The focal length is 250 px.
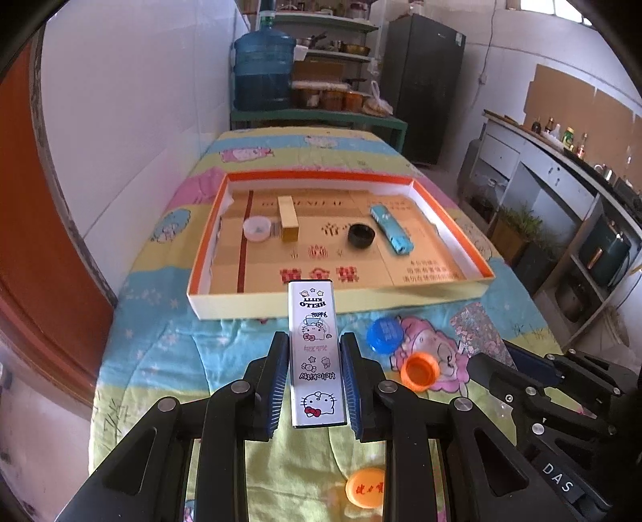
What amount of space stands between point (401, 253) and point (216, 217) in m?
0.219

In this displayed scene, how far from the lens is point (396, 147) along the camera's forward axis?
107.1 centimetres

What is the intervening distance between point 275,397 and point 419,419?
50mm

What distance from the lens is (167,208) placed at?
0.317 meters

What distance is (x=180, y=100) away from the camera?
0.319 meters

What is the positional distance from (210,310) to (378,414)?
0.511 feet

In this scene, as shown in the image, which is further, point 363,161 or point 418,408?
point 363,161

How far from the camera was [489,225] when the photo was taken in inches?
46.92

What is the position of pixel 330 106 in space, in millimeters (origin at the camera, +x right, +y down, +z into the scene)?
(66, -780, 942)

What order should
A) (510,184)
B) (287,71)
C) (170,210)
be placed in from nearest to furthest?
(170,210), (287,71), (510,184)

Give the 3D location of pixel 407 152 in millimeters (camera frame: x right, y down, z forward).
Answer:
(828, -1125, 1952)

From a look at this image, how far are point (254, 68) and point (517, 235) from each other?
1.498 m

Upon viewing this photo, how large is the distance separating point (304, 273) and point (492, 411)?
0.223 m

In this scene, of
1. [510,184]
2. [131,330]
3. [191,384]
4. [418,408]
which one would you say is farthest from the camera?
[510,184]

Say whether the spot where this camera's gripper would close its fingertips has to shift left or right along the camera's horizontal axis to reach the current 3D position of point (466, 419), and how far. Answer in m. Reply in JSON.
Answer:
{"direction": "right", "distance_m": 0.047}

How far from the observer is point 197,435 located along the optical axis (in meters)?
0.063

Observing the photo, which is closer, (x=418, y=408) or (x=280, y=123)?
(x=418, y=408)

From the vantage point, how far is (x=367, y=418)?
6.8cm

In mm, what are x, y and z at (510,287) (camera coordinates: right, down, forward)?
(264, 15, 261)

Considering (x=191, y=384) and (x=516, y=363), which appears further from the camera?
(x=191, y=384)

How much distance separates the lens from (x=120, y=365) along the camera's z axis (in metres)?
0.150

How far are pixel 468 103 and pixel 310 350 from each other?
8.349ft

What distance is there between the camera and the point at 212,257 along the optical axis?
0.785ft

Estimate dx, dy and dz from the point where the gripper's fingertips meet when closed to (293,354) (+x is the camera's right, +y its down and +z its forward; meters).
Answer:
(-0.011, 0.003, -0.016)

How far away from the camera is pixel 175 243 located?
0.836 feet

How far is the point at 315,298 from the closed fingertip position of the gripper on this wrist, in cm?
2.3

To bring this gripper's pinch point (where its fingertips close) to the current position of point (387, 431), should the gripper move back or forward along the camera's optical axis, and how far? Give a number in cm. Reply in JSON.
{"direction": "back", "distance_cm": 6.5}
